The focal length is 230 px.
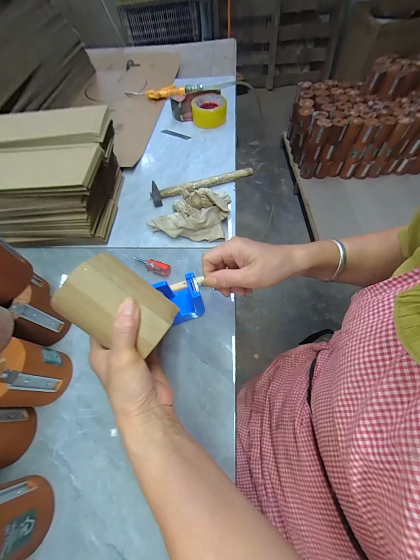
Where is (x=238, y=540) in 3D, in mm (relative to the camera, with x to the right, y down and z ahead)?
(20, 185, 162)

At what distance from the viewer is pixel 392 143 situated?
107.5 cm

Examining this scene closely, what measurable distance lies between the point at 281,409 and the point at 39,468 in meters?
0.335

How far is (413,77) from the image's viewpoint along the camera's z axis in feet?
3.313

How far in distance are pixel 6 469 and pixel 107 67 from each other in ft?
3.812

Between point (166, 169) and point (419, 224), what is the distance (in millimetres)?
523

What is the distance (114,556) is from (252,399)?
0.254 m

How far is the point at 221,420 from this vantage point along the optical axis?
319 mm

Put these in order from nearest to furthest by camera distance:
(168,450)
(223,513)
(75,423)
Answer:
1. (223,513)
2. (168,450)
3. (75,423)

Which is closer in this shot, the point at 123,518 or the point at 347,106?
the point at 123,518

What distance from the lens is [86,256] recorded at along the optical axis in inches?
18.30

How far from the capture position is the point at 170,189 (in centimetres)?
52.1

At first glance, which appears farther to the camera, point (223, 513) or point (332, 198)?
point (332, 198)

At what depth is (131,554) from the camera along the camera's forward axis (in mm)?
259

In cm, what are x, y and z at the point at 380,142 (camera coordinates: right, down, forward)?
(80.2, -64.7, 107.6)

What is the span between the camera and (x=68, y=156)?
0.437 metres

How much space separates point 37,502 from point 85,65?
3.767 ft

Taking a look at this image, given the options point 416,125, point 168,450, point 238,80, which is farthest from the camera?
point 238,80

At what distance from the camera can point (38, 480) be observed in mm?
287

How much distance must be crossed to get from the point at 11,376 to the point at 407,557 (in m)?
0.366

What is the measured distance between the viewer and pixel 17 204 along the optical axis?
0.388m

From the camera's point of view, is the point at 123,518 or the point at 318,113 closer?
the point at 123,518

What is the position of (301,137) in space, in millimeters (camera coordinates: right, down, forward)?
(475, -739, 1190)
